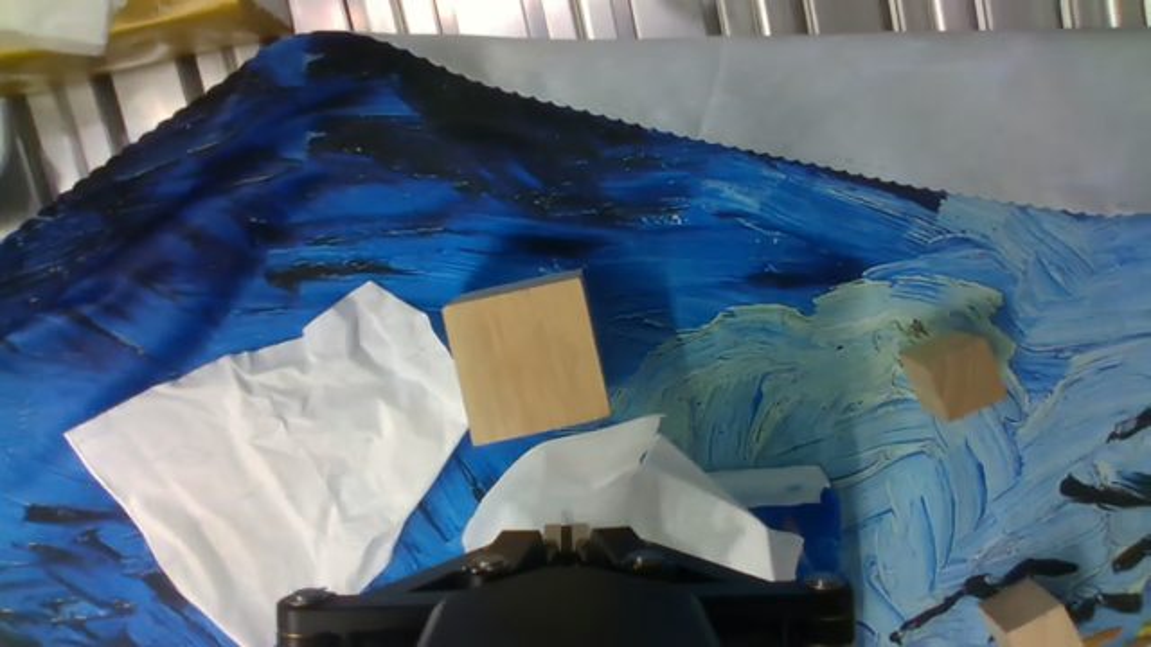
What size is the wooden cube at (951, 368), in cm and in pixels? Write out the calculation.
Physical span ≈ 3.5 cm
Endpoints: (939, 339), (969, 412)
Span in the image = √((969 − 939)² + (412 − 339)²) = 79 px
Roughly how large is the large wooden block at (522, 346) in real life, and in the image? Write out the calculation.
Physical span ≈ 6.1 cm
Endpoints: (510, 286), (541, 430)
Span in the image = √((541 − 510)² + (430 − 286)²) = 147 px
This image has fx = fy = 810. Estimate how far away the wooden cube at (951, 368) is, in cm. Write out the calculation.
Distance = focal length × physical span ÷ span in the image = 810 × 3.5 ÷ 79 = 35.9 cm
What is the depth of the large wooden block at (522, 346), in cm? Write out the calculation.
Distance = focal length × physical span ÷ span in the image = 810 × 6.1 ÷ 147 = 33.6 cm
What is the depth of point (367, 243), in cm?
38.0
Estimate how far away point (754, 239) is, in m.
0.39
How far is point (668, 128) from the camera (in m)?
0.36
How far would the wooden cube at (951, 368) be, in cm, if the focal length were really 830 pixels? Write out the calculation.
Distance = focal length × physical span ÷ span in the image = 830 × 3.5 ÷ 79 = 36.8 cm
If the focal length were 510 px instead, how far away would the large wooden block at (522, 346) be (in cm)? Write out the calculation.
Distance = focal length × physical span ÷ span in the image = 510 × 6.1 ÷ 147 = 21.2 cm
